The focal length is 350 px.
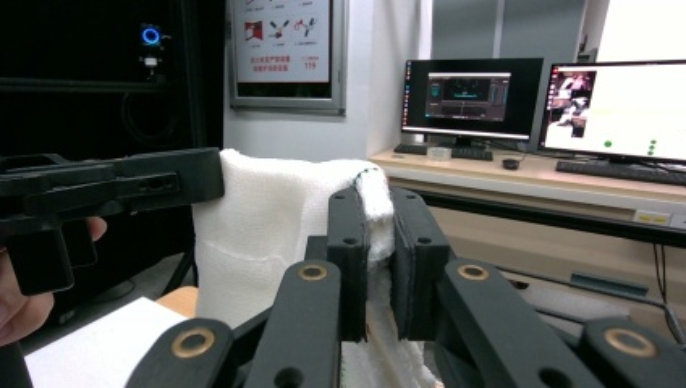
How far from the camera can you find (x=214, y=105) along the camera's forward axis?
1568 mm

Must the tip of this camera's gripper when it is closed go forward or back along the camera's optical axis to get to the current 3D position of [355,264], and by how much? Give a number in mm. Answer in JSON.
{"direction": "back", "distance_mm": 36}

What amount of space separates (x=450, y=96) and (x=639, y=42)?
93.82 inches

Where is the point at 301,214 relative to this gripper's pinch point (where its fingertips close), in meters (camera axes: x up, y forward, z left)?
(-0.002, 0.035, 0.026)

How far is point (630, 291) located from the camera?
1.19 metres

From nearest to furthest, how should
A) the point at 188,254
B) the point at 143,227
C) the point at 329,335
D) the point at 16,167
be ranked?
the point at 329,335 < the point at 16,167 < the point at 188,254 < the point at 143,227

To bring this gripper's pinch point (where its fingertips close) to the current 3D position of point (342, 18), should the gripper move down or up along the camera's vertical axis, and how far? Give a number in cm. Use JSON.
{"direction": "up", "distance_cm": 70.8}

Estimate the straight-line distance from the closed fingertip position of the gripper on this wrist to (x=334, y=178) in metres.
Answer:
0.02

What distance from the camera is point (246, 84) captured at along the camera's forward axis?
1709 mm

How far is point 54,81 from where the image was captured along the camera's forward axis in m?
1.15

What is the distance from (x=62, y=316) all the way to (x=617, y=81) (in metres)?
2.50

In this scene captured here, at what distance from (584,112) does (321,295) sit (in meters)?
1.70

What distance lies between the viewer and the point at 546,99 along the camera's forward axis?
1479mm

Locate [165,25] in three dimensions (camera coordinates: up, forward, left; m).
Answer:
(0.705, 1.457, 0.737)

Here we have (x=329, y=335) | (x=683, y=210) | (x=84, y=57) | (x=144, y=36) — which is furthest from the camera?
(x=144, y=36)

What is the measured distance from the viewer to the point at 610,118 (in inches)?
53.81

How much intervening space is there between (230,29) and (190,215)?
933 millimetres

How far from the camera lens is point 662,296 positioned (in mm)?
1114

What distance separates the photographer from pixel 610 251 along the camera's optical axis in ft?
3.92

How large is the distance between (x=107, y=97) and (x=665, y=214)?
6.507 ft

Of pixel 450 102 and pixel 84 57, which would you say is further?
pixel 450 102

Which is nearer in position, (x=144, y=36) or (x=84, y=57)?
(x=84, y=57)

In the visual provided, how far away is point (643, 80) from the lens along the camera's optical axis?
128.6cm

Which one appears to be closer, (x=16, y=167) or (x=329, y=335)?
(x=329, y=335)

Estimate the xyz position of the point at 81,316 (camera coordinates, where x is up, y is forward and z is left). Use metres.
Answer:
(-0.563, 1.602, 1.197)

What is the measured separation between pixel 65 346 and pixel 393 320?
681mm

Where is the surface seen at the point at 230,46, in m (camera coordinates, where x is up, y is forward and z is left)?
(0.712, 1.686, 0.538)
